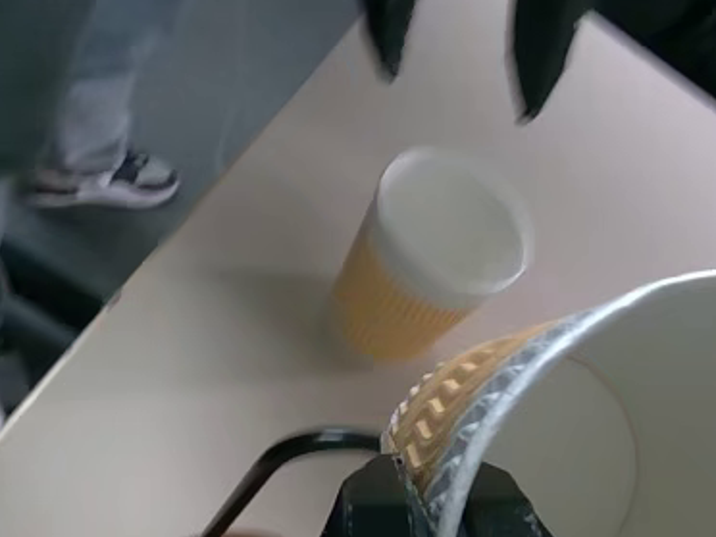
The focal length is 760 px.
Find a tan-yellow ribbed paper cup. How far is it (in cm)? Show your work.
Position in the image: (443, 241)
Endpoints: (394, 358), (478, 166)
Apparent size = sqrt((478 - 394)^2 + (358 - 166)^2) = 210 px
Actual size ≈ 9.6 cm
Depth = focal length * actual size / apparent size = 760 * 9.6 / 210 = 34.7 cm
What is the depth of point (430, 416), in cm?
9.5
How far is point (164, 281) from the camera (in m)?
0.35
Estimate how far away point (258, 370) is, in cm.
34.7
